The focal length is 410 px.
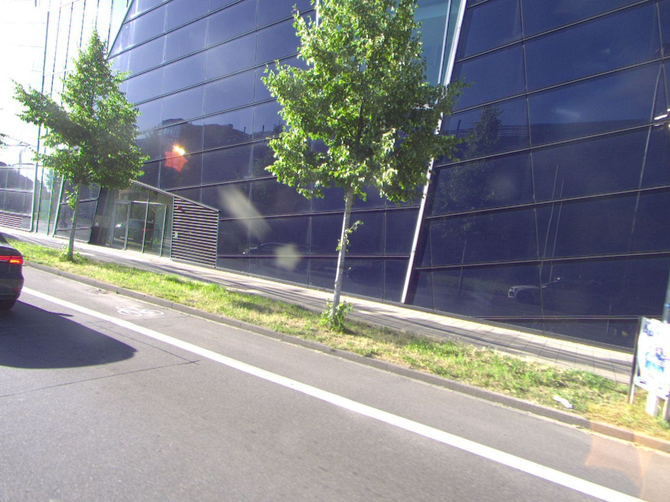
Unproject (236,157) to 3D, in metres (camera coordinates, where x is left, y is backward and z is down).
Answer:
(3.74, -15.75, -3.38)

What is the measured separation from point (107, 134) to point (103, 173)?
1.81m

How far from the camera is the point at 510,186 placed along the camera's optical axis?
1048cm

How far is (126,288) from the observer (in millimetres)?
9750

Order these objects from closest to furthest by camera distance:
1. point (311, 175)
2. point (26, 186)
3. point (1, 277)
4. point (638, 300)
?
point (1, 277) → point (311, 175) → point (638, 300) → point (26, 186)

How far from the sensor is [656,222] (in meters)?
8.92

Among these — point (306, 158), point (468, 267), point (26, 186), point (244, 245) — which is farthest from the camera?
point (26, 186)

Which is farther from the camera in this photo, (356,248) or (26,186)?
(26,186)

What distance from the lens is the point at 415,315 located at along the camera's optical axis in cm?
1067

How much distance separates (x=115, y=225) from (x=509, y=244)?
60.0 ft

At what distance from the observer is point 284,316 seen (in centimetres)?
848

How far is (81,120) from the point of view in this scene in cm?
1190

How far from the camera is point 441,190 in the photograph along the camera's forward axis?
1145 centimetres

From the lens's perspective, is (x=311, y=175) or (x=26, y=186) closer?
(x=311, y=175)

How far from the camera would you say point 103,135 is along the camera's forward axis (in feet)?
39.3

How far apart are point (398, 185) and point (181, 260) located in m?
11.6

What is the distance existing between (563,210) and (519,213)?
0.98 meters

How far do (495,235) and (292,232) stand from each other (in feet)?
21.6

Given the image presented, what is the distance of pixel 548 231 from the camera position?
394 inches

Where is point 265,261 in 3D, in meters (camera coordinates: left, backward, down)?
(2.46, -14.66, 0.36)

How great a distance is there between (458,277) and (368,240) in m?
2.91

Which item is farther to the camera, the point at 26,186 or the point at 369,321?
the point at 26,186

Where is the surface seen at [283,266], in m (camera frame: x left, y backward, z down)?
(1.78, -14.25, 0.52)
